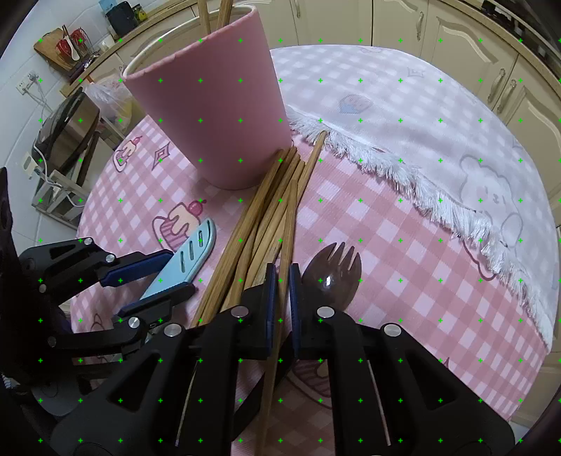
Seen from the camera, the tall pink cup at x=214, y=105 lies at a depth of 0.09 m.
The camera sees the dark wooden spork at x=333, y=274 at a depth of 0.12 m.
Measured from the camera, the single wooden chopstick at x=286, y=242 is 0.13 m away.
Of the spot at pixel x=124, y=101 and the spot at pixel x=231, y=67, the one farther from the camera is the spot at pixel x=124, y=101.
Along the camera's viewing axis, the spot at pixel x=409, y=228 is 0.12 m out.
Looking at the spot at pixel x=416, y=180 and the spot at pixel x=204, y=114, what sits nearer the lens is the spot at pixel x=204, y=114.
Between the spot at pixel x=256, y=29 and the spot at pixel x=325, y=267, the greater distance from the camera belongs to the spot at pixel x=325, y=267.
